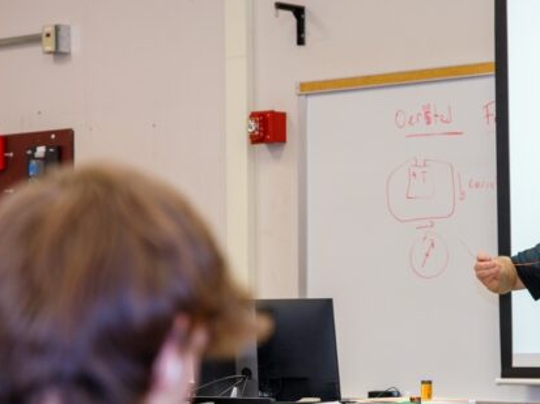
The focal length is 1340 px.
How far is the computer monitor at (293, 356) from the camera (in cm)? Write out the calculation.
Opposite edges: (297, 298), (297, 401)
Physical span: about 34.6 cm
Span in pixels = 401 - 298 = 103 px
Distance = focal length * physical span / span in pixels = 1340 * 34.6 / 103 = 450.1 cm
